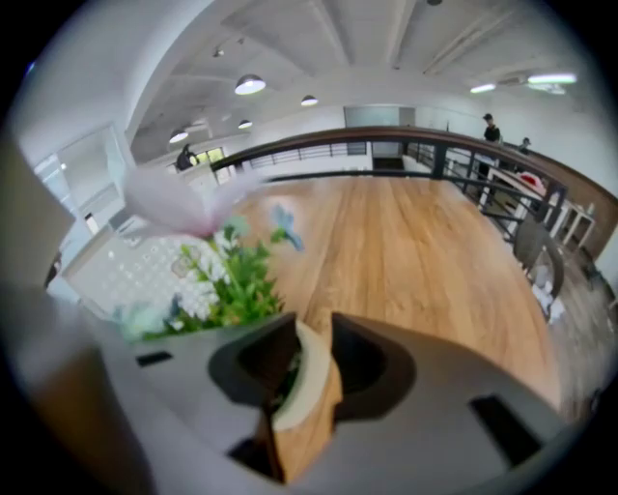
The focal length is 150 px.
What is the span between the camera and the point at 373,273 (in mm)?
239

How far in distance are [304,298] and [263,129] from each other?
7.382 metres

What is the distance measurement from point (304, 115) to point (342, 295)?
7.092 m

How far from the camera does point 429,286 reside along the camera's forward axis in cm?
19.5

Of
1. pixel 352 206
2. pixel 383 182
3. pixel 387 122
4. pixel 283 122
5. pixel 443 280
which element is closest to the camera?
pixel 443 280

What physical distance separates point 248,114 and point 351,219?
7273 mm

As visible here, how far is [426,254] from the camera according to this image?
0.245m

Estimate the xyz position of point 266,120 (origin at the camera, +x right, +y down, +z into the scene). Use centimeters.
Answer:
(-189.1, -521.2, 489.8)

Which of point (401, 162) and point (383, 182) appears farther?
point (401, 162)

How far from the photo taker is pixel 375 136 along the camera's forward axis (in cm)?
57.6

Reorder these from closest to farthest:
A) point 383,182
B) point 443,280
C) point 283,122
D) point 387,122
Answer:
point 443,280
point 383,182
point 387,122
point 283,122

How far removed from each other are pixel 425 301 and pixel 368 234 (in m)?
0.182

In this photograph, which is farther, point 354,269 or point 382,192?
point 382,192

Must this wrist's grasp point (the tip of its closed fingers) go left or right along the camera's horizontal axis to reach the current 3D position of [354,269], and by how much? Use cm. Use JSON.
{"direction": "right", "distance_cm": 8.5}

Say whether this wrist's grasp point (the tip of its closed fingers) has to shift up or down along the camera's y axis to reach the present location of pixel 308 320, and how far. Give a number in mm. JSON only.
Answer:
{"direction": "down", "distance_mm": 57}

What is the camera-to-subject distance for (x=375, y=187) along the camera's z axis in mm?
529

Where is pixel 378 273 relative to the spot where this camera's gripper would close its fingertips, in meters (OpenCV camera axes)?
(0.123, -0.002, 0.131)

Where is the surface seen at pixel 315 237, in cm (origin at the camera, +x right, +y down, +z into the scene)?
(0.8, -1.5, 34.3)

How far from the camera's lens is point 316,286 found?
238mm

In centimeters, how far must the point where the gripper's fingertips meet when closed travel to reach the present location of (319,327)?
10.1

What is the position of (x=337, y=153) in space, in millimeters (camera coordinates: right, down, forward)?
(1125, -3953, 5694)

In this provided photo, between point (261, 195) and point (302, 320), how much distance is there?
638 mm

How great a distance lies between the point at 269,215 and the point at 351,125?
262.86 inches

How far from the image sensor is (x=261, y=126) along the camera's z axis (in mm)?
5058

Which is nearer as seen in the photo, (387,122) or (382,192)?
(382,192)

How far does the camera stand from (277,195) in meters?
0.625

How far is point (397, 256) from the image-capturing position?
25.6 cm
